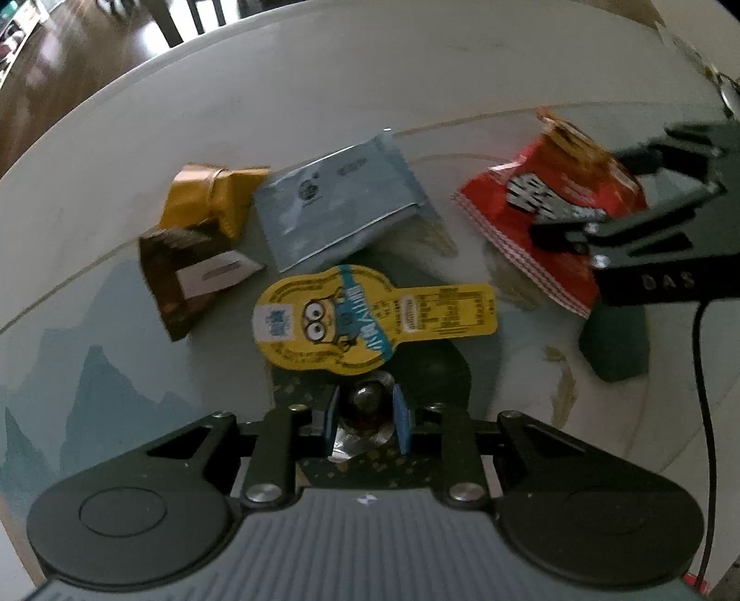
[request] Leave the leftmost of the two items and take the other. Which one gets taken, the grey-blue pouch or the brown packet at pixel 194,273?
[reply] The grey-blue pouch.
[request] Suppose someone exchanges the positions of the gold packet at pixel 208,199 and the grey-blue pouch; where would the gold packet at pixel 208,199 sit relative to the grey-blue pouch in the photo, right or left?
[reply] Right.
